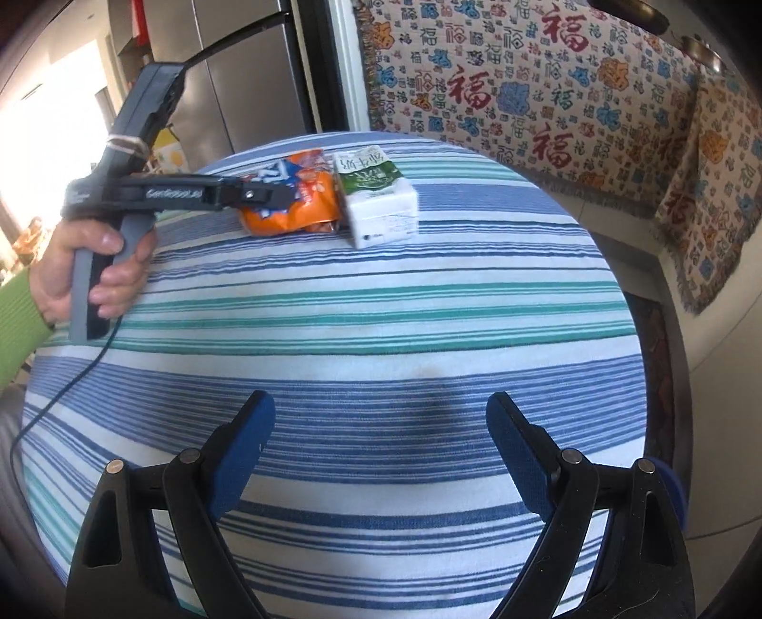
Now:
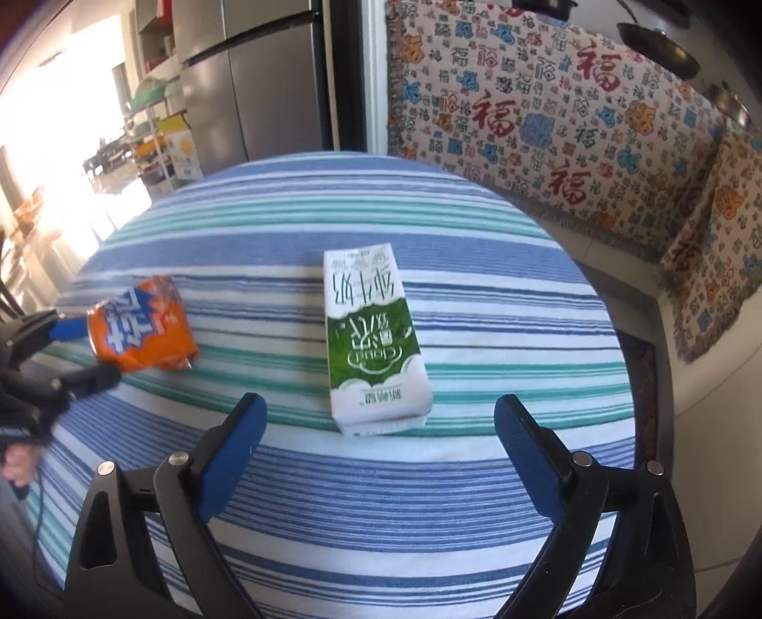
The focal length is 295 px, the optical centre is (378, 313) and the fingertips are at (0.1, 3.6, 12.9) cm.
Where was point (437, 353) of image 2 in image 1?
[410, 277]
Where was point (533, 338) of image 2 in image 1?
[511, 260]
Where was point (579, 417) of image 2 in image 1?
[574, 331]
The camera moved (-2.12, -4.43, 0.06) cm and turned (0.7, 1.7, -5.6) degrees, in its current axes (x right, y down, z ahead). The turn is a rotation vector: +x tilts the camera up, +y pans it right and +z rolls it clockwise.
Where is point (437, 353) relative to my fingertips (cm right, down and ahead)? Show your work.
In image 1: (410, 277)
Lens distortion: small
Corrected for the turn = (410, 277) rotated by (-0.7, -1.7, 5.6) degrees = (404, 284)
Shift in y = 284 - 353 = -69 px
Pixels from centre = 284 - 313 = -29 px
Depth = (focal length × move down - pixels from centre × move ahead) / shift = (295 × (-4.43) - (-29) × 0.06) / (-69) = (-1306.85 - (-1.74)) / (-69) = -1305.11 / (-69) = 18.9 cm
Right of the camera = (x - centre x) × depth / focal length = (437 - 378) × 18.9 / 295 = 3.8 cm
Down from the camera = (y - centre y) × depth / focal length = (353 - 313) × 18.9 / 295 = 2.6 cm
Offset = (right, down, depth) - fingertips = (3.8, 2.6, 18.9) - (0.1, 3.6, 12.9) = (3.7, -1.0, 6.0) cm
Would closing now pinch that exact spot? no
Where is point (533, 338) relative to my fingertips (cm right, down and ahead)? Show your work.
In image 1: (511, 260)
Lens distortion: too large to triangulate
Estimated depth ≈ 18.9 cm
Right of the camera ≈ 11.1 cm
Down from the camera ≈ 1.8 cm
Offset = (right, down, depth) - fingertips = (11.1, 1.8, 18.9) - (0.1, 3.6, 12.9) = (11.0, -1.8, 6.0) cm
Would closing now pinch that exact spot? no
